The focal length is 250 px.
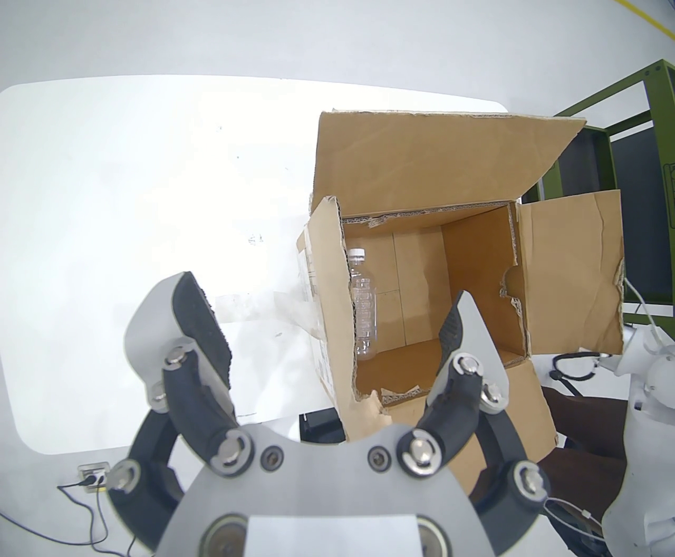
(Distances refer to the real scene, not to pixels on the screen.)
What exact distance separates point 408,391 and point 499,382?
26.6 cm

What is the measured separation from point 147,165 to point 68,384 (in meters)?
0.364

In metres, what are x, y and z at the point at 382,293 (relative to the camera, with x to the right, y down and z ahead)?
(0.102, 0.024, 0.476)

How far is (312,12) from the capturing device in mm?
1037

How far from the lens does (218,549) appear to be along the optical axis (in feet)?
0.153

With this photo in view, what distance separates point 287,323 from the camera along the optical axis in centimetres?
44.1

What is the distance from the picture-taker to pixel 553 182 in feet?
2.621

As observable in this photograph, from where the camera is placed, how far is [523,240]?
0.354m

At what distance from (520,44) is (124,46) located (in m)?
2.041

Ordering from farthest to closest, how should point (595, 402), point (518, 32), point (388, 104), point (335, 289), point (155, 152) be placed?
point (518, 32) → point (595, 402) → point (388, 104) → point (155, 152) → point (335, 289)

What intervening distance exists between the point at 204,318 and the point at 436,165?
263mm

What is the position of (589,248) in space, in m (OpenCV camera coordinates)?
(0.367, -0.045, 0.329)

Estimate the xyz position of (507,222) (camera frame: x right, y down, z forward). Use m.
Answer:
(0.264, -0.085, 0.362)

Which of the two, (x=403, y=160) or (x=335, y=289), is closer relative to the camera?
(x=335, y=289)

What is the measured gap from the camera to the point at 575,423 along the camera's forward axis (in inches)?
28.72

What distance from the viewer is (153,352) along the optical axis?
0.084 metres

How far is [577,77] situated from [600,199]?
2.113m

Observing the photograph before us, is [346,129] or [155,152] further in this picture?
[155,152]

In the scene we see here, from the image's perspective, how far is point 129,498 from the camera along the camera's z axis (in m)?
0.060

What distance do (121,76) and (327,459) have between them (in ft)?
1.929

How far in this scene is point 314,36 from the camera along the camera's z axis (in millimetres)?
1041

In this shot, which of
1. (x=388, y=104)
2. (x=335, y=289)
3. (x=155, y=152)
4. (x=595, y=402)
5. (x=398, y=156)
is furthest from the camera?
(x=595, y=402)

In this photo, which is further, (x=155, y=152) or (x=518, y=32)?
(x=518, y=32)
